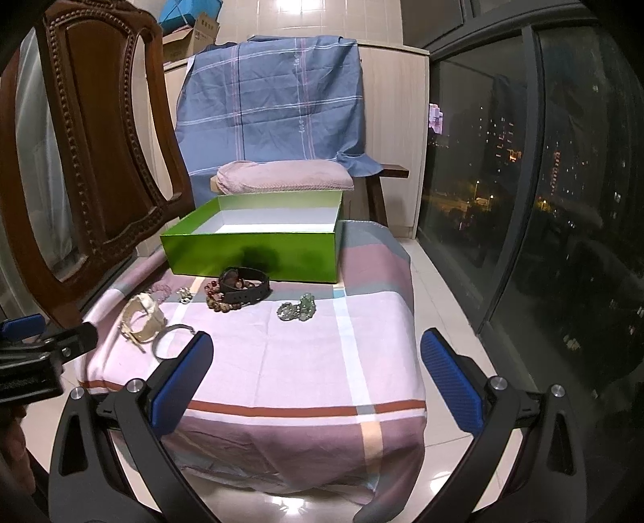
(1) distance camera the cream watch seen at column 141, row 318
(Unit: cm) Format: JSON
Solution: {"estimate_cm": 26.9}
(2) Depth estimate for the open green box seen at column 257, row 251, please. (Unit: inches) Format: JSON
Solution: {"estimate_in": 12.5}
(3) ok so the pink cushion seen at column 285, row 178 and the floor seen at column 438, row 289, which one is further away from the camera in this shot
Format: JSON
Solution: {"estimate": "floor"}
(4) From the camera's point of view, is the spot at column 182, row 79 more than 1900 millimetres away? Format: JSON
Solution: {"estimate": false}
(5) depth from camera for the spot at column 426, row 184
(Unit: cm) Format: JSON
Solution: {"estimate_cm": 125.2}
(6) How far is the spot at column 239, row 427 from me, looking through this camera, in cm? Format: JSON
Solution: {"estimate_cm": 16.2}
